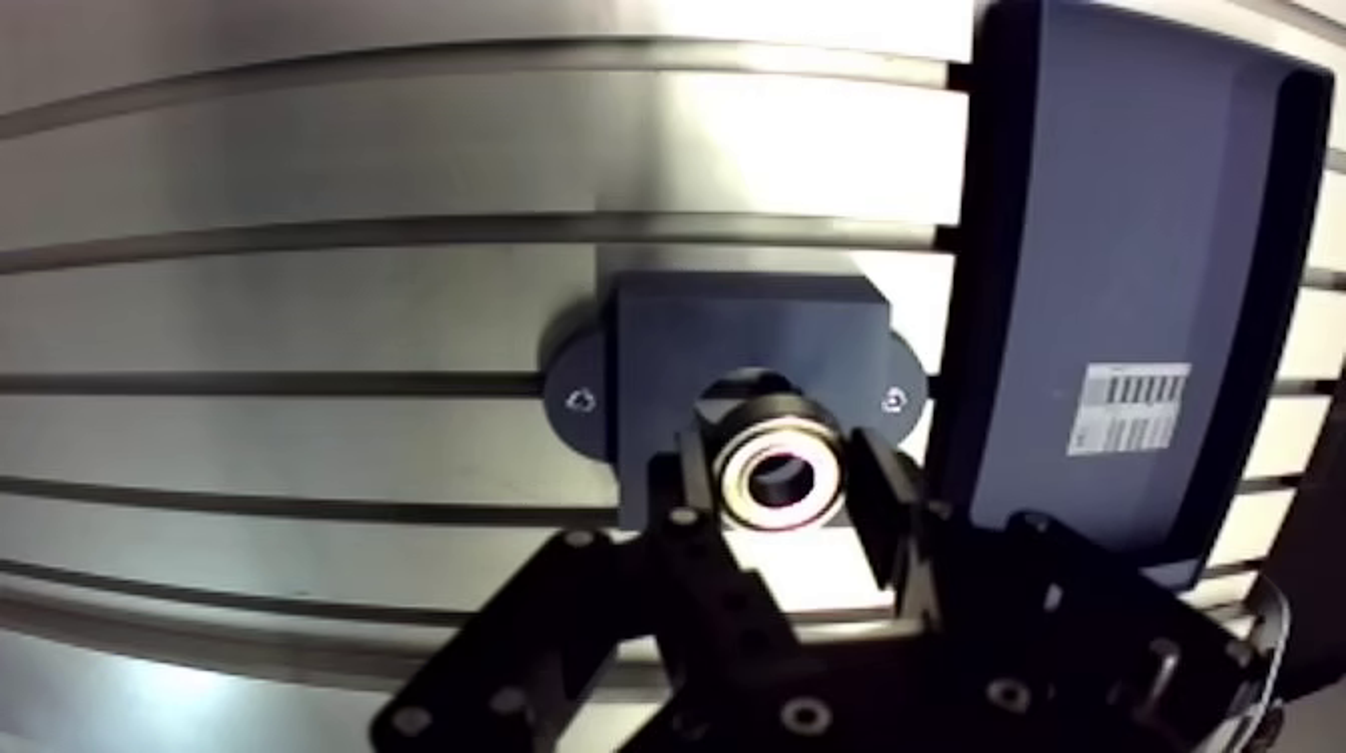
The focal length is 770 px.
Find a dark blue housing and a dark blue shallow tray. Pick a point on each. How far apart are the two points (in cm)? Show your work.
Dark blue housing: pixel (704, 331), depth ≈ 20.3 cm
Dark blue shallow tray: pixel (1132, 241), depth ≈ 21.2 cm
Offset across the image ≈ 14.8 cm
Depth offset = 21.2 - 20.3 = 0.9 cm
Distance = sqrt(offset across the image^2 + depth offset^2) = sqrt(14.8^2 + 0.9^2) = 14.8 cm
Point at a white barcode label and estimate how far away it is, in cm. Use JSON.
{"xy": [1132, 407], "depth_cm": 23.9}
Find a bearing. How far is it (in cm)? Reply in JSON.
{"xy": [778, 479], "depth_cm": 17.9}
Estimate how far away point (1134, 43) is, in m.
0.183
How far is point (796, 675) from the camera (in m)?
0.087
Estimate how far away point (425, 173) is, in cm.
20.7
